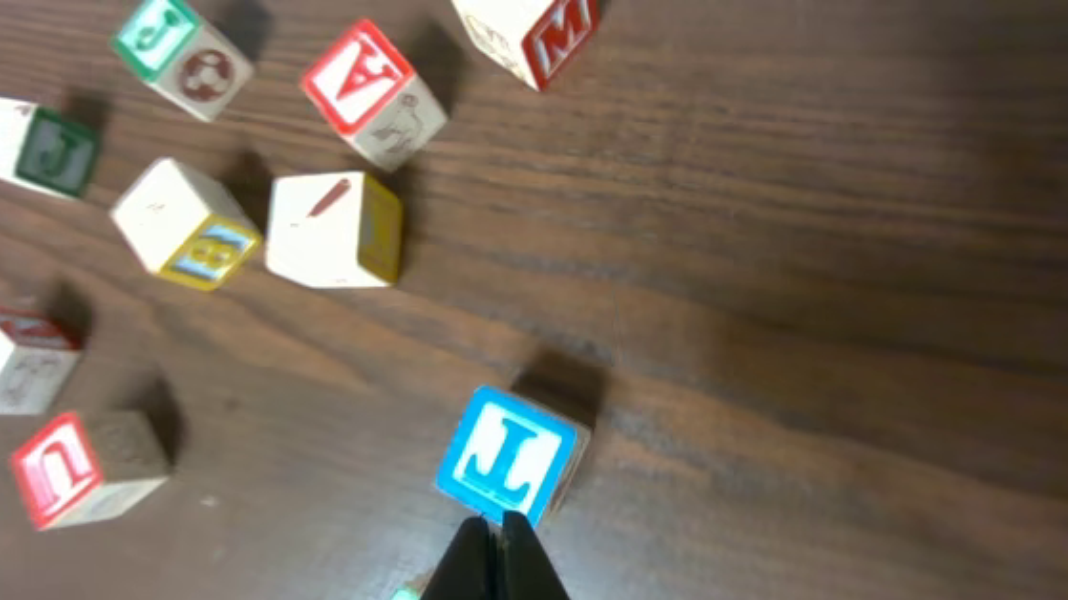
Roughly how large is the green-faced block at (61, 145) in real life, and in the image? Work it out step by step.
Actual size ≈ 2.7 cm
Endpoints: (47, 186), (69, 123)
Apparent size = √((69 - 47)² + (186 - 123)²) = 67 px
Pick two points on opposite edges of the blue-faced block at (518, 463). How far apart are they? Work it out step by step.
Actual size ≈ 3.0 cm
Endpoints: (456, 435), (562, 484)
Apparent size = √((562 - 456)² + (484 - 435)²) = 117 px
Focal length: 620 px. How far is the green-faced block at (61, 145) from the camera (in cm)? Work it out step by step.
Depth = focal length · actual size / apparent size = 620 · 2.7 / 67 = 25.0 cm
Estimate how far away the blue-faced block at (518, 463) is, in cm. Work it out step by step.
Depth = focal length · actual size / apparent size = 620 · 3.0 / 117 = 15.9 cm
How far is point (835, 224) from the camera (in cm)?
17.2
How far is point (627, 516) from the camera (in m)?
0.18
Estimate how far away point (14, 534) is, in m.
0.25
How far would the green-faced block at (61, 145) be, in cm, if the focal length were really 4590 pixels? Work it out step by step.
Depth = focal length · actual size / apparent size = 4590 · 2.7 / 67 = 185.0 cm
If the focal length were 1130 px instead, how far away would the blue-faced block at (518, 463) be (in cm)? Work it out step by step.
Depth = focal length · actual size / apparent size = 1130 · 3.0 / 117 = 29.0 cm
